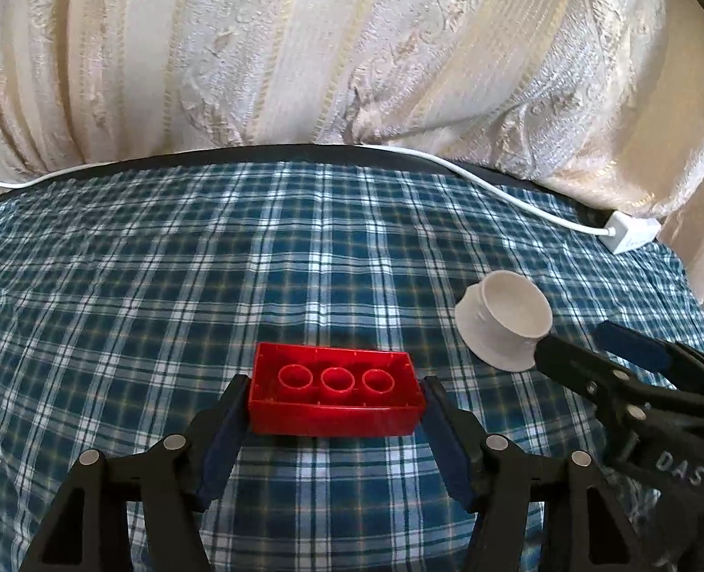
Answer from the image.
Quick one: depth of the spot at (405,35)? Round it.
0.21 m.
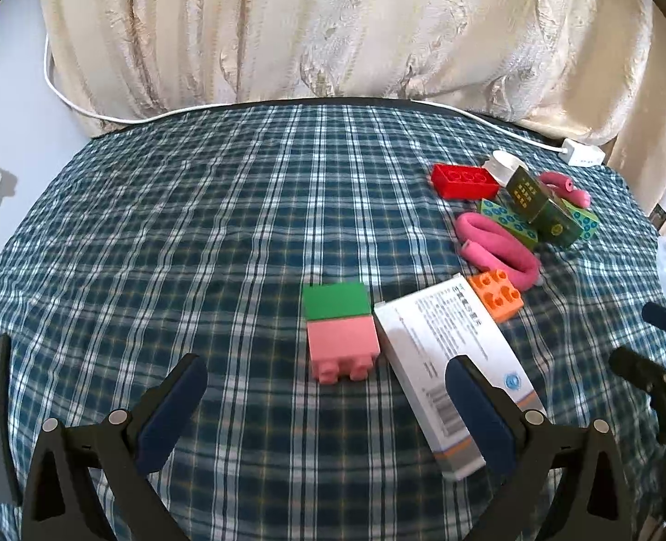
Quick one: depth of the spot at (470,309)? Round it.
0.15 m.
